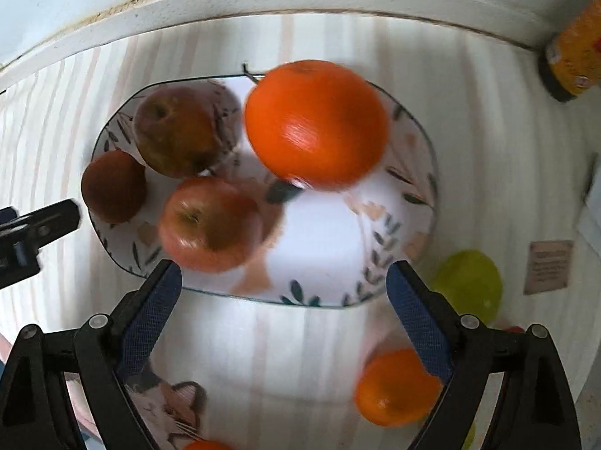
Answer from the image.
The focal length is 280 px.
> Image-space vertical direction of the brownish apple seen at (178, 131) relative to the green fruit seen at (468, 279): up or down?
up
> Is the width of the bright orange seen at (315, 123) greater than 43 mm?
yes
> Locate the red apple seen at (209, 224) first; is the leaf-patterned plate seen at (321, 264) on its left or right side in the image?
right
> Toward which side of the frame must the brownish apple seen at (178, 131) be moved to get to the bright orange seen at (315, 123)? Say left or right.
right
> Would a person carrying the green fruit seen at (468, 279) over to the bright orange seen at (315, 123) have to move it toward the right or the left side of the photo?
left
